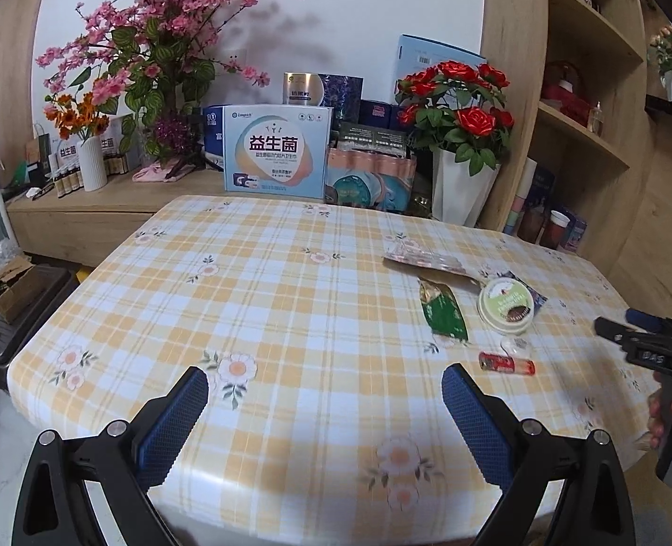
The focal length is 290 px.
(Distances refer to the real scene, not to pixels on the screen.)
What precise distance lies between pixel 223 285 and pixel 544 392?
0.440 metres

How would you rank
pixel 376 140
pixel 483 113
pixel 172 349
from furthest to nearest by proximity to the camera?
pixel 376 140 → pixel 483 113 → pixel 172 349

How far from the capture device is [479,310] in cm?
37.7

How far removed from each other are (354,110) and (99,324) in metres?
0.749

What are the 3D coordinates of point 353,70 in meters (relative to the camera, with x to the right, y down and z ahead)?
(0.062, -0.646, 0.765)

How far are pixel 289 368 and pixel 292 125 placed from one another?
0.571 m

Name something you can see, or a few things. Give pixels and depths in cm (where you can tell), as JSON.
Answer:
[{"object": "black case", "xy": [32, 321]}, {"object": "rose vase", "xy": [462, 192], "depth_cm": 62.3}, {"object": "sachet", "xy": [442, 311], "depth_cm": 36.0}, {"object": "blossom plant", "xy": [159, 65], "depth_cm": 56.4}]

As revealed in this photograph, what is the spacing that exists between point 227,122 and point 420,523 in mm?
815

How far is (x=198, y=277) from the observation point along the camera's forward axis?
371 mm

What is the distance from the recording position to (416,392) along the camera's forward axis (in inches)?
10.49

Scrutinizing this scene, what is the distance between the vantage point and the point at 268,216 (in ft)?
1.804

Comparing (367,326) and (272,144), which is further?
(272,144)

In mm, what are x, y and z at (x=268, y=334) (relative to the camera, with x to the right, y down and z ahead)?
(-74, 67, 307)

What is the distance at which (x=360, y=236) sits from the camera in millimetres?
519

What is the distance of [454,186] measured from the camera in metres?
0.622

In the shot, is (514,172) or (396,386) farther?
(514,172)

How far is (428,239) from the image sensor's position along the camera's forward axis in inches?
21.58

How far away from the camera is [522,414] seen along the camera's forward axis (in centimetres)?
24.4
